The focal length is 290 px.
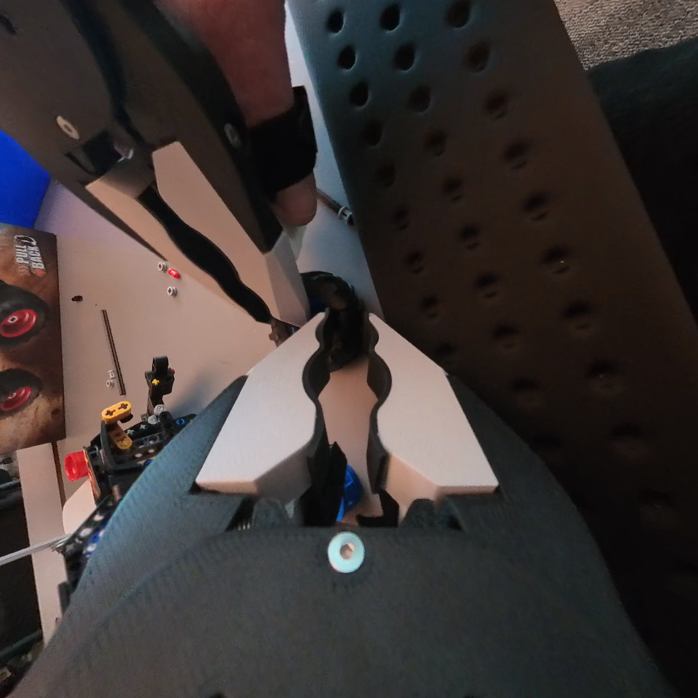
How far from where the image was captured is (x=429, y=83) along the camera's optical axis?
0.407 feet

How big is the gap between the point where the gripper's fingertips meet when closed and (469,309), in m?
0.058

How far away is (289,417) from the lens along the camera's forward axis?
80mm

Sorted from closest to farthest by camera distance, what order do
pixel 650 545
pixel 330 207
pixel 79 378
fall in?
pixel 650 545
pixel 330 207
pixel 79 378

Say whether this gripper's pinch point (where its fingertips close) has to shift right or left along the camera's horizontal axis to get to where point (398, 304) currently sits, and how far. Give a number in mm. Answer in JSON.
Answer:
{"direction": "right", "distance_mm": 23}

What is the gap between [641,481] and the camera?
0.096 meters

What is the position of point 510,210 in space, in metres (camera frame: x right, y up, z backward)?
(0.062, 0.053, -0.112)

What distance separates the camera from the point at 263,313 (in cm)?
16.6

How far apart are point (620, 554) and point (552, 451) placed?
0.037 metres

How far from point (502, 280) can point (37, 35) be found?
0.146m

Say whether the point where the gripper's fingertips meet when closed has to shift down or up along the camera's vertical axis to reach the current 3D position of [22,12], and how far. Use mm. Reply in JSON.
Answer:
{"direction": "up", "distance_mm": 58}

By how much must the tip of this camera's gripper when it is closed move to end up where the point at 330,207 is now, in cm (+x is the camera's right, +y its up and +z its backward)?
(-1.1, 6.7, -1.9)

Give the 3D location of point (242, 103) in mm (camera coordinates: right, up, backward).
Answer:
(-33, 77, -91)

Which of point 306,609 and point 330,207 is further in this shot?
point 330,207

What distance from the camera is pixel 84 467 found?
0.322 m

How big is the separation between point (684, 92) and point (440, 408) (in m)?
0.268

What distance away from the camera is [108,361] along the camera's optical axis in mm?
314

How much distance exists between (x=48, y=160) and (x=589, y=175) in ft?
0.632

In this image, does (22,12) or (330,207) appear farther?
(330,207)

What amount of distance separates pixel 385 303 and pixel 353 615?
11.6 cm

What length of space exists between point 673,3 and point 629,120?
31.58 inches

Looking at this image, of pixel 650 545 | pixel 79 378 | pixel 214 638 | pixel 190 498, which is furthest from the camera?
pixel 79 378

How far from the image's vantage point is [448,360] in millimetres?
125

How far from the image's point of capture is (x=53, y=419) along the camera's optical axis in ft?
1.191

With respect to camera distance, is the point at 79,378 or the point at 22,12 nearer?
the point at 22,12

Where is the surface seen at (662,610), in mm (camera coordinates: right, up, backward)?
(101, -84, -95)

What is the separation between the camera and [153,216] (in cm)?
11.7
